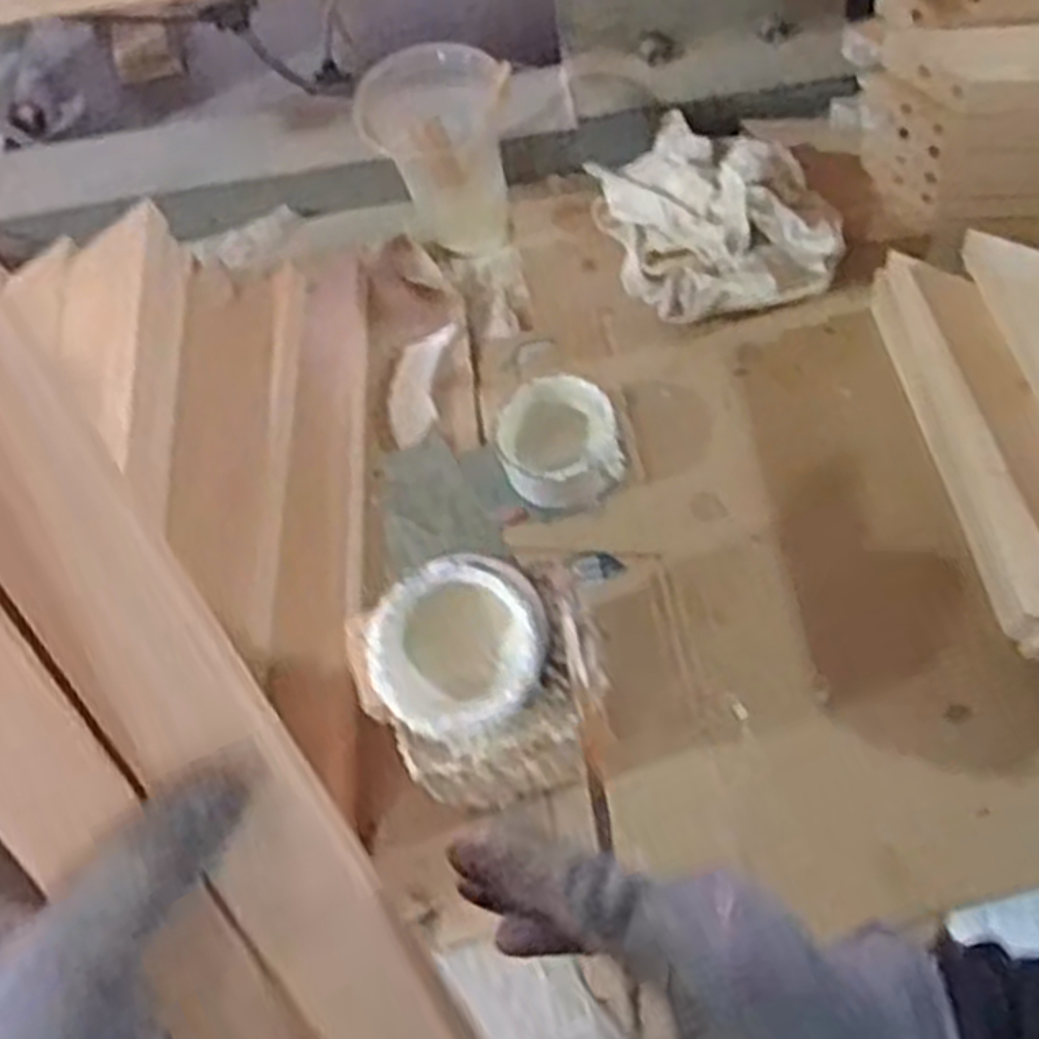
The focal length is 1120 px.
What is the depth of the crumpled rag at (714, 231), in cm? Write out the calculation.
Endpoints: (597, 217), (841, 219)
Real size ~ 18.7 cm
Apparent size = sqrt((841 - 597)**2 + (219 - 217)**2) = 244 px
Depth = focal length * real size / apparent size = 1120 * 18.7 / 244 = 85.8 cm
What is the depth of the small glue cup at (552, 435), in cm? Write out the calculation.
Endpoints: (561, 374), (561, 512)
Real size ~ 9.9 cm
Apparent size = 512 - 374 = 138 px
Depth = focal length * real size / apparent size = 1120 * 9.9 / 138 = 80.3 cm
